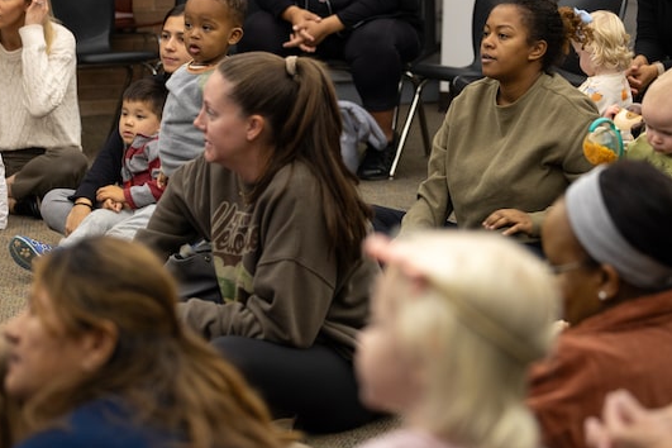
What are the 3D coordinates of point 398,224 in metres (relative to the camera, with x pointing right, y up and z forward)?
(0.19, 0.00, 4.45)

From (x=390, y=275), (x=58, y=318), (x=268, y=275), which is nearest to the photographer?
(x=390, y=275)

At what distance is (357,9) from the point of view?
6.53 m

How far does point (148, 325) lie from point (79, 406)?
146mm

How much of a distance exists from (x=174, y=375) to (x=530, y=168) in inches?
92.5

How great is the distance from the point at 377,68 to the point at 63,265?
4634mm

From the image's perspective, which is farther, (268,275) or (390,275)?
(268,275)

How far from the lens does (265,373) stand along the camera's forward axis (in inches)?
134

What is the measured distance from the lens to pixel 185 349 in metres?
2.00

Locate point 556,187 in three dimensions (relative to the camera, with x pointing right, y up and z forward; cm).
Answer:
(64, 10, 415)

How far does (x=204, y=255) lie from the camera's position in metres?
3.86

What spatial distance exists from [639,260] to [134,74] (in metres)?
6.41

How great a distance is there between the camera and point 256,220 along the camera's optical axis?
11.1 feet

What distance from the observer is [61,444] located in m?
1.84

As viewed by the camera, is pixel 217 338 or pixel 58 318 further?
pixel 217 338

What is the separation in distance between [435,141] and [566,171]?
0.42 meters

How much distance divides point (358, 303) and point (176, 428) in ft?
5.38

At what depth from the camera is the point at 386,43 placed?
6516 mm

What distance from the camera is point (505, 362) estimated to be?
150 cm

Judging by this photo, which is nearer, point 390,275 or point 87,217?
point 390,275

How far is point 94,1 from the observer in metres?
7.43

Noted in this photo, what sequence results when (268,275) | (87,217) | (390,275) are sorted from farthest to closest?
(87,217), (268,275), (390,275)

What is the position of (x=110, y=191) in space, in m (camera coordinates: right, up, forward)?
(-0.76, 0.11, 4.93)
